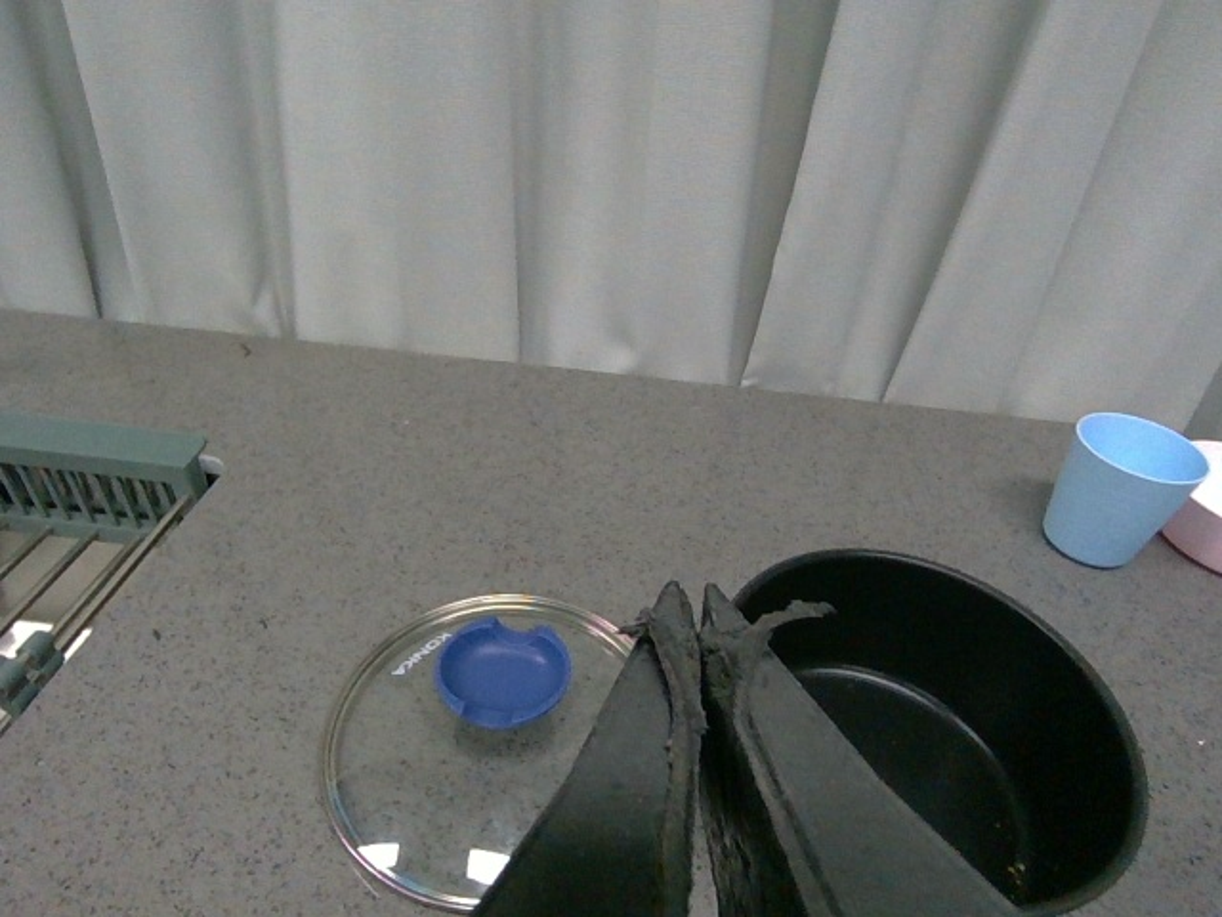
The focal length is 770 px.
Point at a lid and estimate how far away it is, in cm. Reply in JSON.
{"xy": [434, 793], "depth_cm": 34.4}
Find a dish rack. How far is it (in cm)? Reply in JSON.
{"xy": [90, 491], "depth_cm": 56.7}
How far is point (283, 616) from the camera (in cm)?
42.7
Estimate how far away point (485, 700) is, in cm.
33.2
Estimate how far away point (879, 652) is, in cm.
39.7
